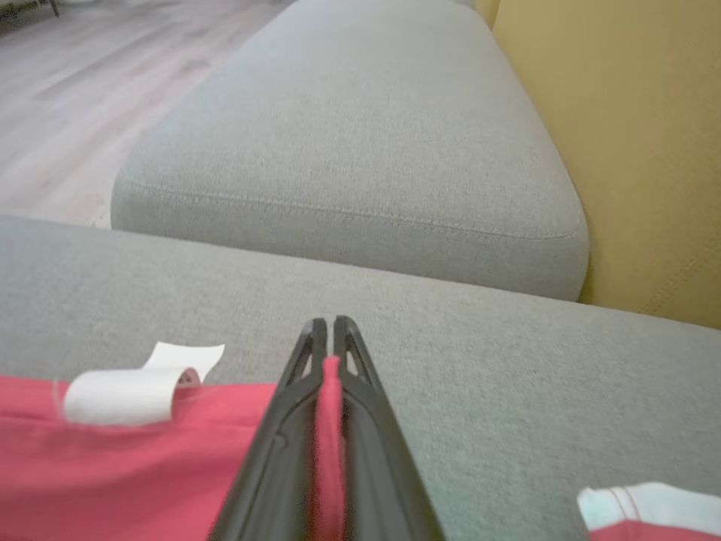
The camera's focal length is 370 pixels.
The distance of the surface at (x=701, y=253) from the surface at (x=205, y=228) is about 46.2 cm.
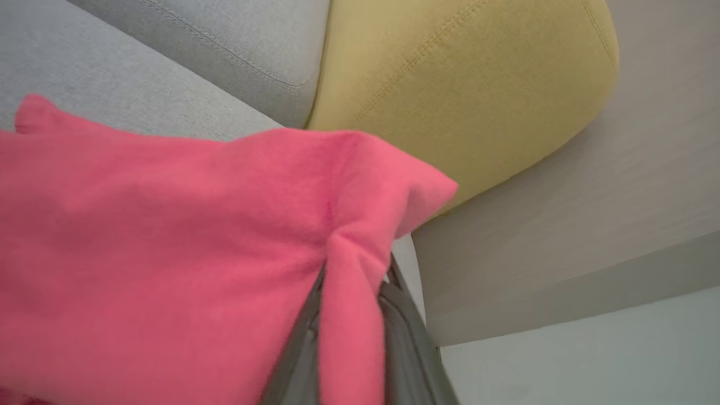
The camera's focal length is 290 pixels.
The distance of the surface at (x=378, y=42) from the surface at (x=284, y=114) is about 17.4 cm.
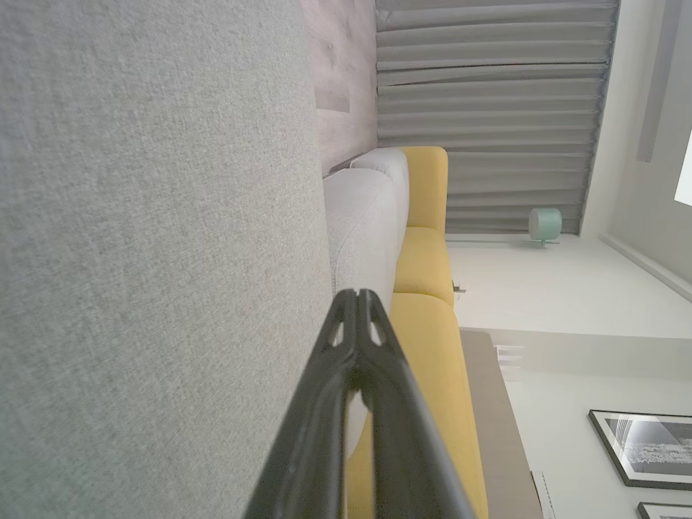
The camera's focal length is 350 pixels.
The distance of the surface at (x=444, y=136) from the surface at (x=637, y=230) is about 190.9 cm.
